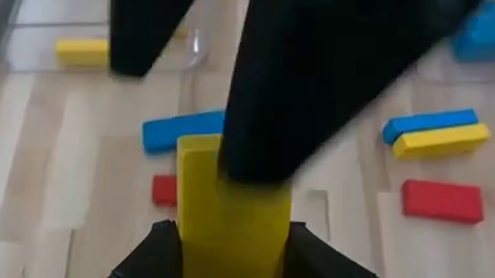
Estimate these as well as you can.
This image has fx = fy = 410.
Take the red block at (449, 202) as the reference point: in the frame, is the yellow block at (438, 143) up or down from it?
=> up
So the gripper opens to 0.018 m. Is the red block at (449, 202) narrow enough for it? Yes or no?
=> no
